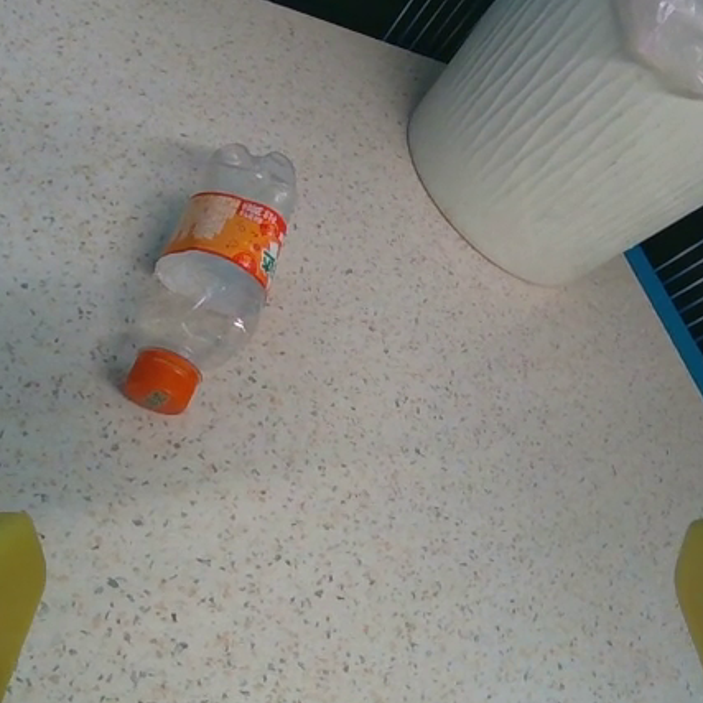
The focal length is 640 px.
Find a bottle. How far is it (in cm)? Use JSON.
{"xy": [204, 303], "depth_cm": 29.9}
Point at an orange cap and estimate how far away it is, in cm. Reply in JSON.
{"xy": [163, 381], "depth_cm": 28.4}
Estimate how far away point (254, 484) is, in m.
0.316
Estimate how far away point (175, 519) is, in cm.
28.6
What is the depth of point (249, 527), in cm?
30.3
